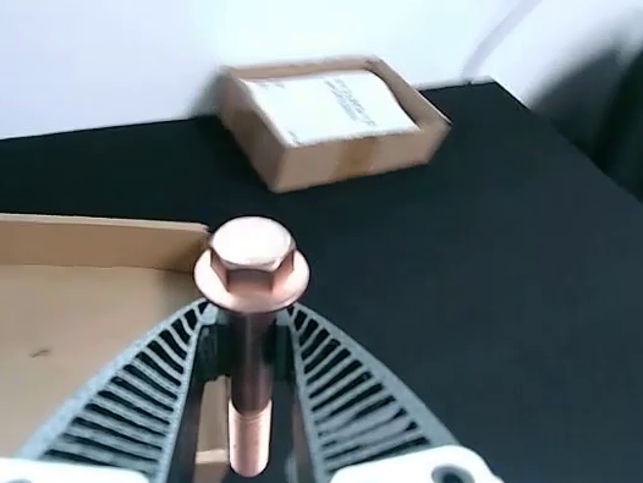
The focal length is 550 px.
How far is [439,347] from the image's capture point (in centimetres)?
40.3

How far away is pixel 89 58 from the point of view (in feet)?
1.296

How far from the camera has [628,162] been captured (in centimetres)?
87.8

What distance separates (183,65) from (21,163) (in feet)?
0.479

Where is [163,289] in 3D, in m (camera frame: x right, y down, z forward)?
(-0.102, 0.031, 0.355)

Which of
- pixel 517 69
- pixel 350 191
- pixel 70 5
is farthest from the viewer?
pixel 517 69

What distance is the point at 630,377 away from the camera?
0.444 metres

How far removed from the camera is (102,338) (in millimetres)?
322

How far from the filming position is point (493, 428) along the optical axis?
0.370 m

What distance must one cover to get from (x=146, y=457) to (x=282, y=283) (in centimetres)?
4.3

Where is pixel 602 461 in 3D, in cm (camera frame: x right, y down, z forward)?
(18.4, 14.4, 38.0)

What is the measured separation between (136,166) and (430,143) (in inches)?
10.83

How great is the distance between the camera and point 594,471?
37.3 cm

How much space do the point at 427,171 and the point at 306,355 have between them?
0.467 m

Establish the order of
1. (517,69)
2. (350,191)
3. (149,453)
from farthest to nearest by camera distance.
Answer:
(517,69) → (350,191) → (149,453)

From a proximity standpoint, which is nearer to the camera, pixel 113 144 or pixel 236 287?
pixel 236 287

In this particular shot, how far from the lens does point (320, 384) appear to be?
98 millimetres

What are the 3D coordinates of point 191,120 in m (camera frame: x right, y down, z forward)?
(-0.117, -0.108, 0.489)

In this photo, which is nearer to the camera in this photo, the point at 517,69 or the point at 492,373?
the point at 492,373

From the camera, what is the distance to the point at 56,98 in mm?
405

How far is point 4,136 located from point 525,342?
1.380ft

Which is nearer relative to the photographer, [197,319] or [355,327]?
[197,319]

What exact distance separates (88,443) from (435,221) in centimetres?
44.5
